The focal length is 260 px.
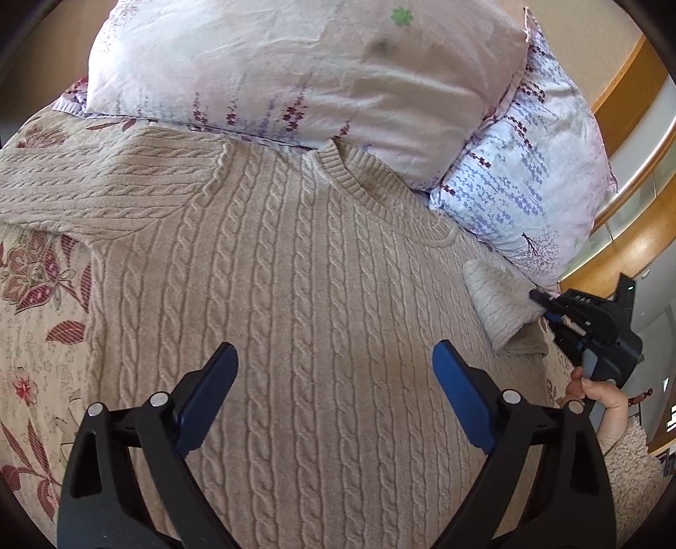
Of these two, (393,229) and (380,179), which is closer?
(393,229)

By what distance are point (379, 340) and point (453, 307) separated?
0.356ft

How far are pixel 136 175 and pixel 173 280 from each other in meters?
0.110

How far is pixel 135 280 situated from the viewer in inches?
4.84

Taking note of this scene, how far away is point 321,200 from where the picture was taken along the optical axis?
235 millimetres

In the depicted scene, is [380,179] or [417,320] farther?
[380,179]

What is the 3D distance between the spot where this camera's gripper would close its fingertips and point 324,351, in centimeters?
3.5

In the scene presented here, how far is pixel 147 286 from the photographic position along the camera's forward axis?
12.6 centimetres

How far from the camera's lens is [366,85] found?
0.657 ft

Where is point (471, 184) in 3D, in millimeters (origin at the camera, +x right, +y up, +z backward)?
(187, 126, -308)

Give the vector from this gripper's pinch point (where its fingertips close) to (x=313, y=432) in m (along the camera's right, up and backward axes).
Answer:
(-0.013, -0.056, 0.000)

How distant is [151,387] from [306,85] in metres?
0.265

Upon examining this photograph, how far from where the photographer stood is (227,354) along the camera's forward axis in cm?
9.6

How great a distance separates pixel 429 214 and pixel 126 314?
0.350 metres

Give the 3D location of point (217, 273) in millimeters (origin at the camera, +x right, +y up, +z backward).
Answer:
(-78, 2, -157)

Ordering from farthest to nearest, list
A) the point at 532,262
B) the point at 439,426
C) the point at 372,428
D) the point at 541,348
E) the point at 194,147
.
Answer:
the point at 532,262
the point at 541,348
the point at 194,147
the point at 439,426
the point at 372,428

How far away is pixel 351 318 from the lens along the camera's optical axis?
185 mm

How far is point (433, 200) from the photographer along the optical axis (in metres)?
0.343

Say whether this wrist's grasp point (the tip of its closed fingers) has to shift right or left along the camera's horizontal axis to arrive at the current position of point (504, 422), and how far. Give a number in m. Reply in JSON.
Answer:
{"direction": "right", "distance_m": 0.051}

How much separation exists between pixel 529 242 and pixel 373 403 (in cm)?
37.6

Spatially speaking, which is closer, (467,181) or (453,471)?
(453,471)

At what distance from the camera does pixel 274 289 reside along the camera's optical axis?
0.171m

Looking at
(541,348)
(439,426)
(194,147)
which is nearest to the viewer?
(439,426)

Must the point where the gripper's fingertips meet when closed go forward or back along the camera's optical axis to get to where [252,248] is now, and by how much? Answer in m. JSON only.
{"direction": "forward", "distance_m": 0.049}

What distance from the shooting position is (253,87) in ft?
0.613

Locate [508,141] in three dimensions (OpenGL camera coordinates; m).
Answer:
(0.242, 0.189, -0.269)

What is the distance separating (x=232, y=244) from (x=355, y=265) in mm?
100
